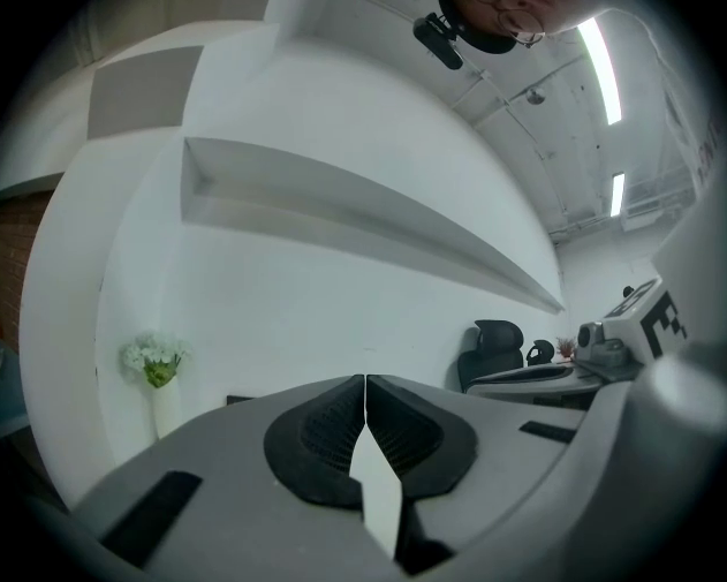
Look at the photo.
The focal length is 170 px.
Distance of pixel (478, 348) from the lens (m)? About 0.653 m from the camera.
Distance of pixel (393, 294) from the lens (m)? About 0.573 m from the camera.
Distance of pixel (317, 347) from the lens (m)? About 0.434 m from the camera.
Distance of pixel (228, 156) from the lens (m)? About 0.292 m from the camera.
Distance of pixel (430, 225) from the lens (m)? About 0.587 m from the camera.
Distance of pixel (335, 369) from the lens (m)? About 0.444 m from the camera.
